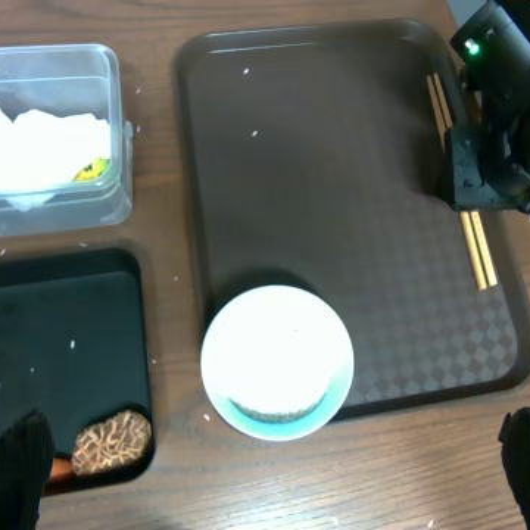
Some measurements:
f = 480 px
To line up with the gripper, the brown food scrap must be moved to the right in this image.
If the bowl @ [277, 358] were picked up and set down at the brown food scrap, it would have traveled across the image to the left.
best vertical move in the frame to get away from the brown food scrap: up
